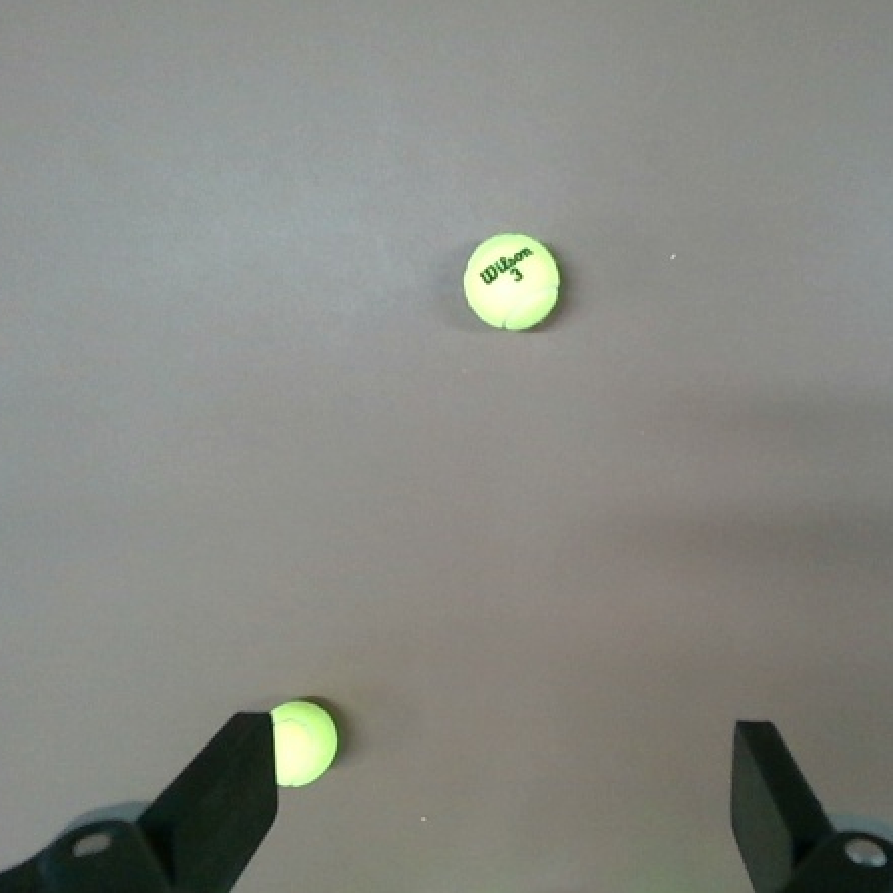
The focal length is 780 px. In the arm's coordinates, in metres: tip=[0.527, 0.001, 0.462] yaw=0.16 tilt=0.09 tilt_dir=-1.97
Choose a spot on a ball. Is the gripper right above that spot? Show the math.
Ball: pixel (510, 279)
Spot straight below the gripper: (568, 453)
Error right in the picture ≈ -0.036 m
Error up in the picture ≈ 0.131 m
Picture right, in the arm's axes = (cos(yaw), sin(yaw)) = (cos(0.16), sin(0.16)) = (0.987, 0.159)
Picture up, in the arm's axes = (-sin(yaw), cos(yaw)) = (-0.159, 0.987)
Move = error right × picture right + error up × picture up = -0.036 × (0.987, 0.159) + 0.131 × (-0.159, 0.987) = (-0.056, 0.124) m
Goal = tip + move = (0.527, 0.001) + (-0.056, 0.124) = (0.471, 0.125) m
Length of the move = √((-0.056)² + 0.124²) = 0.136 m
Lined up (within 0.02 m)? 0.136 ≥ 0.02, so no
